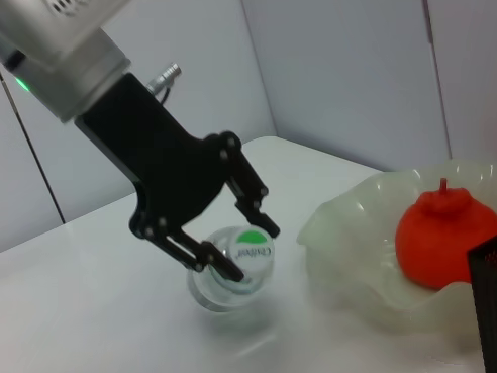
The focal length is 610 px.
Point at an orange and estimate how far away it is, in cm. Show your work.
Pixel: (444, 234)
Edges: (413, 282), (471, 196)
Size in the image = √((471 - 413)² + (282 - 196)²) = 104 px
True size ≈ 8.4 cm
Depth = focal length × true size / size in the image = 610 × 8.4 / 104 = 49.3 cm
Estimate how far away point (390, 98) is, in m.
0.668
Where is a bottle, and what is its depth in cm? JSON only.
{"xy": [231, 286], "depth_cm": 44.4}
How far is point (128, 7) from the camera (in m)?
0.854
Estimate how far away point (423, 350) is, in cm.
44.3
